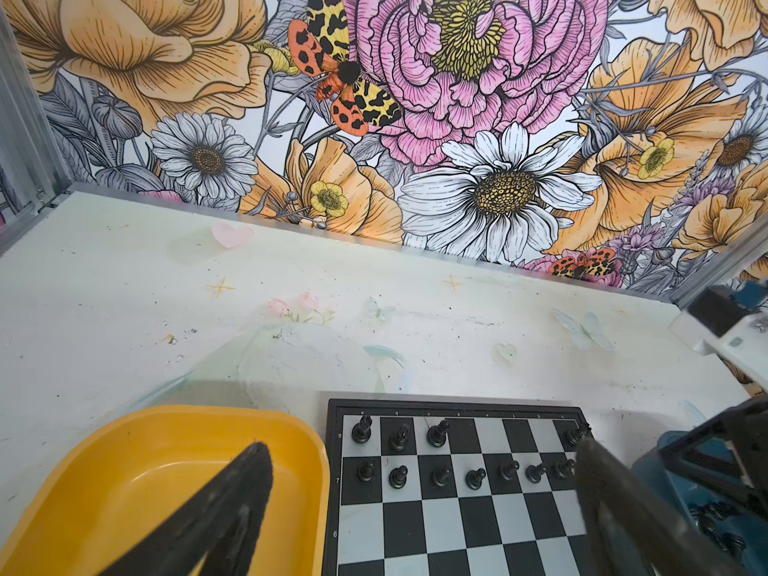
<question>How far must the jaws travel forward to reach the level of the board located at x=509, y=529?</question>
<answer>roughly 10.7 cm</answer>
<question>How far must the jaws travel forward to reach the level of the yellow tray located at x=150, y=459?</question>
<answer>roughly 10.6 cm</answer>
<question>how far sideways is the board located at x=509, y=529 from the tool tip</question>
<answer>right 7.9 cm</answer>
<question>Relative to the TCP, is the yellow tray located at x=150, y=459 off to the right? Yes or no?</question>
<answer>no</answer>
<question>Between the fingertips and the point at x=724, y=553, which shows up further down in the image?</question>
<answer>the point at x=724, y=553</answer>
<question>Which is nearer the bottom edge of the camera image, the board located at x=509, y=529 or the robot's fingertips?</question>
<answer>the board located at x=509, y=529</answer>
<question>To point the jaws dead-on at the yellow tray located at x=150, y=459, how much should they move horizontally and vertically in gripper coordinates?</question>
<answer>left 21.0 cm, down 14.2 cm</answer>
